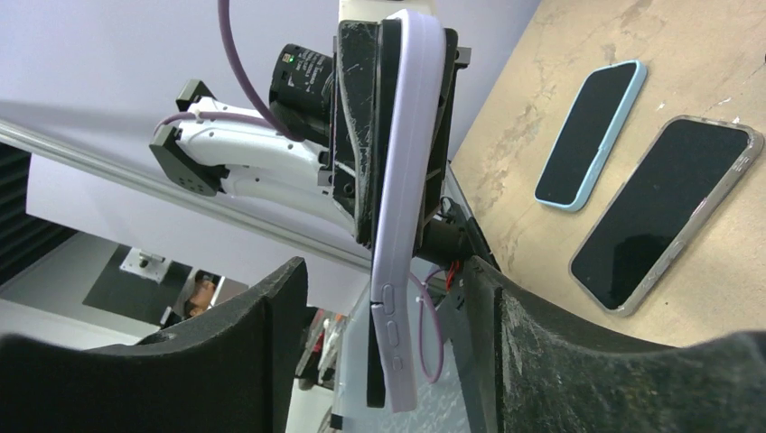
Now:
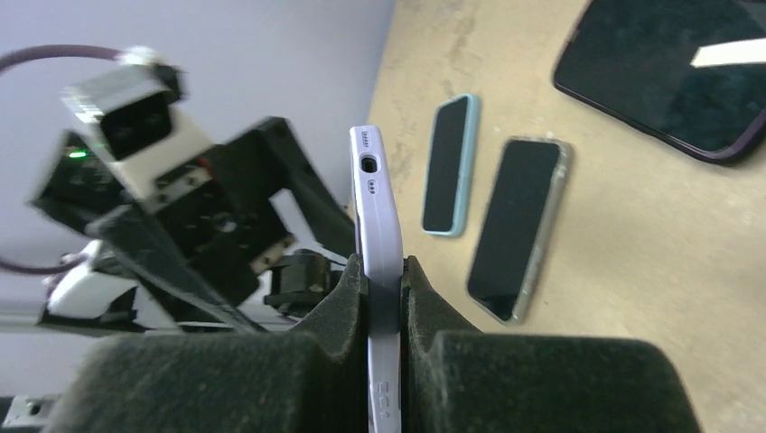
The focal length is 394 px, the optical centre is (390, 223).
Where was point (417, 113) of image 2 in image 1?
[562, 76]
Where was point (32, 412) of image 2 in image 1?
[142, 265]
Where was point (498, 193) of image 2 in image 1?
[642, 175]
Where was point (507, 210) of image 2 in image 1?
[648, 195]
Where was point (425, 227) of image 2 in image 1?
[538, 196]
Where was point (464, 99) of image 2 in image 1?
[631, 66]
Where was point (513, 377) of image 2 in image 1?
on the gripper
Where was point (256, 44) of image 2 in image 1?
out of view
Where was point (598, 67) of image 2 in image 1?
out of view
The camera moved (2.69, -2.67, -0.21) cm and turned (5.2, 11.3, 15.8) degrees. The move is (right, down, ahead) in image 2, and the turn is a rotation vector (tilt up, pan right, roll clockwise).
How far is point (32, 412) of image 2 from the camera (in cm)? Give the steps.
In image 1: (142, 265)
Lens distortion: small
With the camera's turn undone = (142, 265) rotated by (-5.2, -11.3, -15.8) degrees = (41, 402)
Shift in y = 402 - 412 = -10 px
Pixels from centre = 402 - 223 = 179 px
Depth = (focal length * move down - pixels from centre * move ahead) / shift = (394 * (-2.67) - 179 * (-0.21)) / (-10) = (-1051.98 - (-37.59)) / (-10) = -1014.39 / (-10) = 101.4 cm
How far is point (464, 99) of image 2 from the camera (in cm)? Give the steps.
In image 1: (631, 66)
Lens distortion: small
With the camera's turn undone = (631, 66) rotated by (-5.2, -11.3, -15.8) degrees = (490, 74)
Shift in x = 490 - 464 = 26 px
Pixels from centre = 490 - 390 = 100 px
Depth = (focal length * move right - pixels from centre * move ahead) / shift = (394 * 2.69 - 100 * (-0.21)) / 26 = (1059.86 - (-21)) / 26 = 1080.86 / 26 = 41.6 cm
